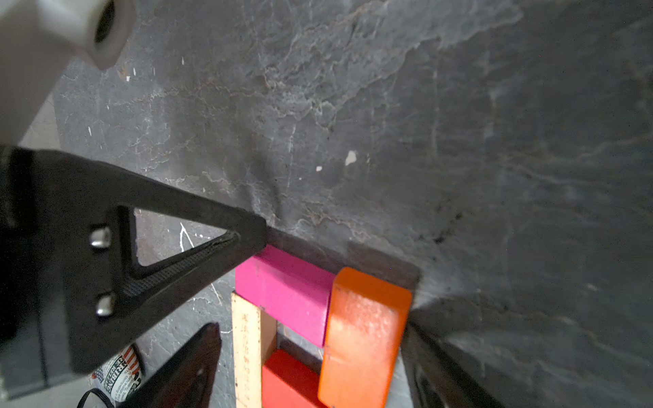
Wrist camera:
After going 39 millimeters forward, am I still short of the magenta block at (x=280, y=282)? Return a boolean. False
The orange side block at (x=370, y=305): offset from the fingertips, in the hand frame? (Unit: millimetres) 21 millimeters to the right / 18 millimeters up / 1 millimeter back.
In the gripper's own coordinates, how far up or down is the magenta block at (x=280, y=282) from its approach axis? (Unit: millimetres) 7 millimeters up.
